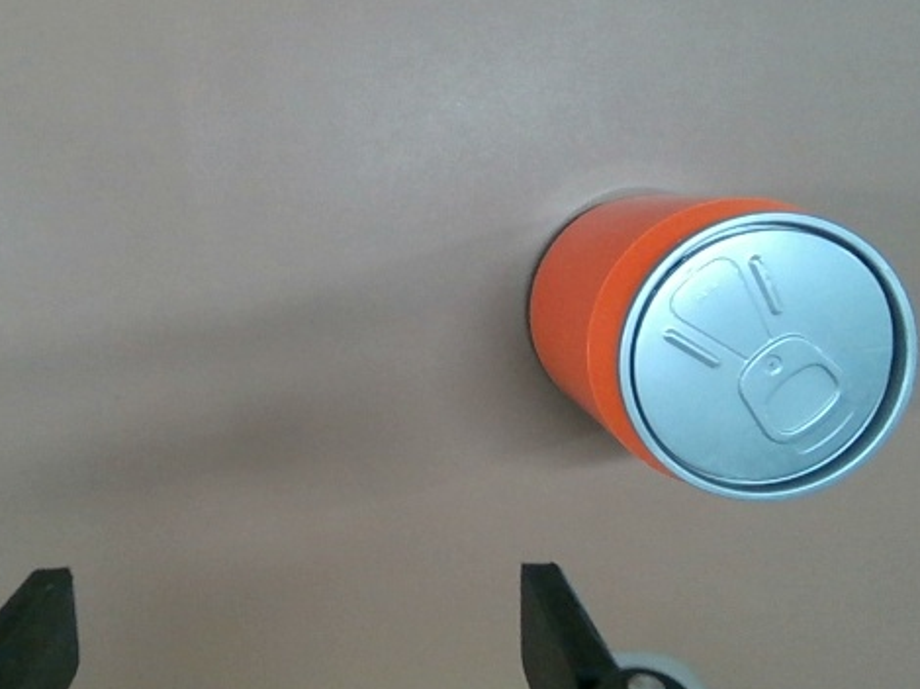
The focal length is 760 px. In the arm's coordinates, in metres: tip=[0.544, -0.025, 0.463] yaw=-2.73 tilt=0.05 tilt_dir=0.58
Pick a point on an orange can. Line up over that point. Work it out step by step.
Orange can: at (727, 345)
Going straight down, the gripper lands at: (361, 301)
Gap right in the picture ≈ 0.211 m
Gap up in the picture ≈ -0.002 m
Picture right, in the arm's axes = (cos(yaw), sin(yaw)) = (cos(-2.73), sin(-2.73)) = (-0.916, -0.400)
Picture up, in the arm's axes = (-sin(yaw), cos(yaw)) = (0.400, -0.916)
Move = gap right * picture right + gap up * picture up = 0.211 * (-0.916, -0.400) + (-0.002) * (0.400, -0.916) = (-0.194, -0.083) m
Goal = tip + move = (0.544, -0.025) + (-0.194, -0.083) = (0.350, -0.108) m
Distance to move = sqrt((-0.194)^2 + (-0.083)^2) = 0.211 m
Already lined up (within 0.02 m)? 0.211 >= 0.02, so no
